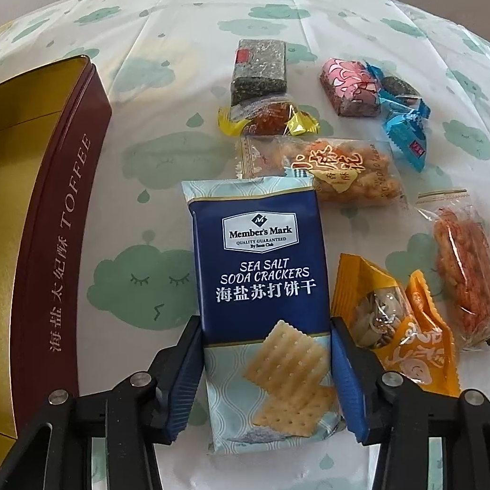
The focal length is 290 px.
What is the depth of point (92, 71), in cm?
13.3
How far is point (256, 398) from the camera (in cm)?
10.6
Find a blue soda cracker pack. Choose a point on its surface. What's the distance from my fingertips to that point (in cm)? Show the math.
Where the fingertips would meet: pixel (266, 325), depth ≈ 13.1 cm
Blue soda cracker pack: pixel (257, 230), depth ≈ 12.1 cm
Ahead = object depth - fingertip depth = 12.1 - 13.1 = -1.0 cm
Right of the fingertips ≈ -0.4 cm
Down from the fingertips ≈ -4.3 cm
Distance = √(ahead² + right² + down²) = √((-1.0)² + (-0.4)² + (-4.3)²) = 4.4 cm
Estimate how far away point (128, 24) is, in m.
0.224
